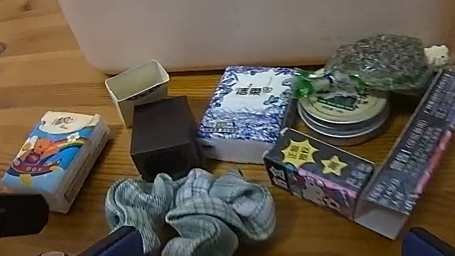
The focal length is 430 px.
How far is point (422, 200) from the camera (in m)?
0.214
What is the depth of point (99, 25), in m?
0.266
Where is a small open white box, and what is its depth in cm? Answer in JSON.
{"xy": [137, 86], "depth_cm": 23.1}
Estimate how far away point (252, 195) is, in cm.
19.6
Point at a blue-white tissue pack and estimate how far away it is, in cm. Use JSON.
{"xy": [247, 109], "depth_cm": 24.1}
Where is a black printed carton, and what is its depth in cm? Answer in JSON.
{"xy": [373, 170], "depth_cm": 20.3}
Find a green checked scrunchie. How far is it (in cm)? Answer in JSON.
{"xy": [189, 222], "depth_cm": 17.0}
